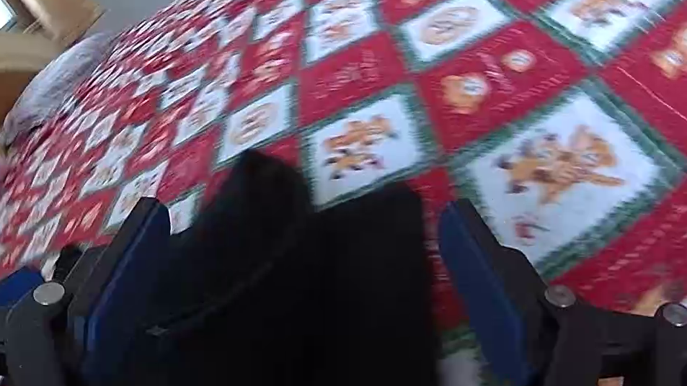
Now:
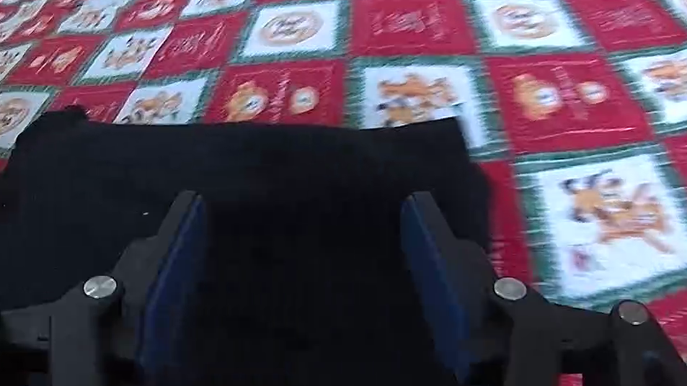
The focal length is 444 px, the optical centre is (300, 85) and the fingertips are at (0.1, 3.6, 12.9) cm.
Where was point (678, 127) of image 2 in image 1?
[609, 49]
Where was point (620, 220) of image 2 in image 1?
[560, 174]
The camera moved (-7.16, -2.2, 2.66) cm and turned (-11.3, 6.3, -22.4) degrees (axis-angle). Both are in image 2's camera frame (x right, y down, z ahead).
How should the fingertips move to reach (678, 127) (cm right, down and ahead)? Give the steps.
Same point in image 1: (609, 49)
Lens distortion: too large to triangulate
Depth by eye ~ 18.9 cm
Right of the camera ~ 22.3 cm
Down from the camera ~ 2.5 cm
From the fingertips = (right, down, depth) - fingertips = (22.3, 2.5, 18.9) - (0.1, 3.6, 12.9) = (22.2, -1.1, 6.0) cm
Between the fingers? no
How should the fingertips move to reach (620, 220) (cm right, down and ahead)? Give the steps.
Same point in image 1: (560, 174)
Lens distortion: too large to triangulate
Depth by eye ~ 16.2 cm
Right of the camera ~ 15.1 cm
Down from the camera ~ 6.4 cm
From the fingertips = (right, down, depth) - fingertips = (15.1, 6.4, 16.2) - (0.1, 3.6, 12.9) = (15.0, 2.8, 3.3) cm
Between the fingers? no
